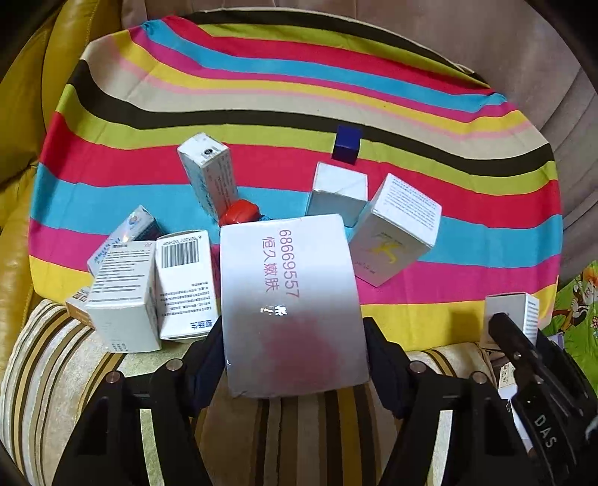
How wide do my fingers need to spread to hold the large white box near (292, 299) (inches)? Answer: 2.5
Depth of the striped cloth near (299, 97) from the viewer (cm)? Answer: 30.2
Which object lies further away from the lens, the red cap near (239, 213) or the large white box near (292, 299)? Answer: red cap
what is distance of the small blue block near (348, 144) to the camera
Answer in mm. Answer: 224
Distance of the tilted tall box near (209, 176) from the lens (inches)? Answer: 5.4
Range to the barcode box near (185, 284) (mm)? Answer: 128
